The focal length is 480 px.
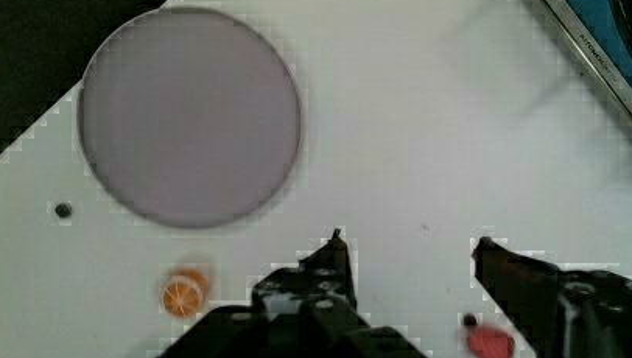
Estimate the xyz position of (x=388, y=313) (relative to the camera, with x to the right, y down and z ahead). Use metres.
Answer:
(0.079, 0.147, 0.527)

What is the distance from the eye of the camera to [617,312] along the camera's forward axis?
0.111 metres

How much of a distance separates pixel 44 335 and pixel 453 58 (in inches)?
21.50

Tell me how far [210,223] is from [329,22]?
25.6 cm

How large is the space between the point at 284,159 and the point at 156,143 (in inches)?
5.38

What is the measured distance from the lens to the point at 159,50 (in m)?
0.503

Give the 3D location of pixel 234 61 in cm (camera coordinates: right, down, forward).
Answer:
(-8.7, -12.6, 51.2)

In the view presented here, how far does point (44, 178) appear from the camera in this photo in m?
0.543

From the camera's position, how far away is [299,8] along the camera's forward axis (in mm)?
530

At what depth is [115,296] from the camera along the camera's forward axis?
1.778ft

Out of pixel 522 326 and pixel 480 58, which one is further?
pixel 480 58

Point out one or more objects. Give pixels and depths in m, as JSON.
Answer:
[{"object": "table", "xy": [419, 129], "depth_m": 0.531}]

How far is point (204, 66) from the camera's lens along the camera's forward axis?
1.672ft

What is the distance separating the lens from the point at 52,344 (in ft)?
1.760

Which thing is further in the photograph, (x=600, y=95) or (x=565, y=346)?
(x=600, y=95)

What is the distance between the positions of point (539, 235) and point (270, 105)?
32.8 centimetres

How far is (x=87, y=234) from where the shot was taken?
0.542 m
